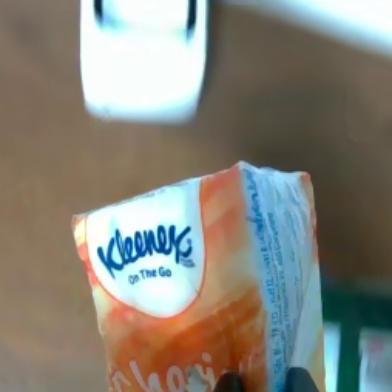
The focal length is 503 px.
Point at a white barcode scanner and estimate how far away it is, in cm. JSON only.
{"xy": [144, 33], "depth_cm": 35.8}
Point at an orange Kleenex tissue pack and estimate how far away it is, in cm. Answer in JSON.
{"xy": [198, 326], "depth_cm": 9.6}
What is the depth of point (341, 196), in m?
0.443
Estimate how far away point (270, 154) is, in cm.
43.5
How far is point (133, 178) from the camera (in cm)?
39.8
